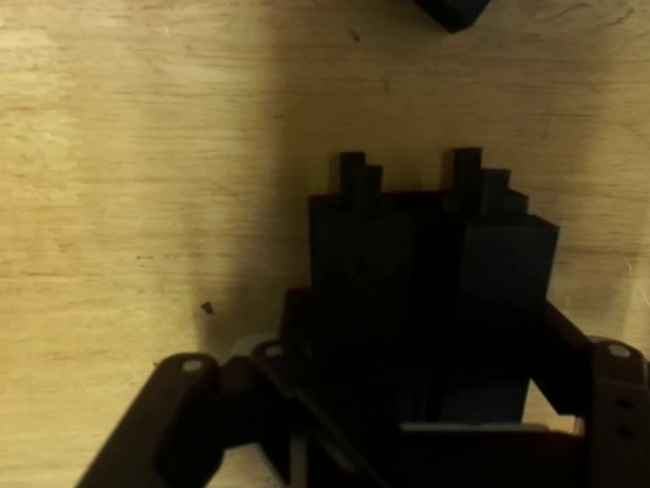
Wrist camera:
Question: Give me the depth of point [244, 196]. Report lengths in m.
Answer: 0.153

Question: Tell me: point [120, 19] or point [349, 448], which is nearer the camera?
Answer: point [349, 448]

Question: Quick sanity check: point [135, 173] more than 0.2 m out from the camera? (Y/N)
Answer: N

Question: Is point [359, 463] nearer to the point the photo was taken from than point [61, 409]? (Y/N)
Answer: Y

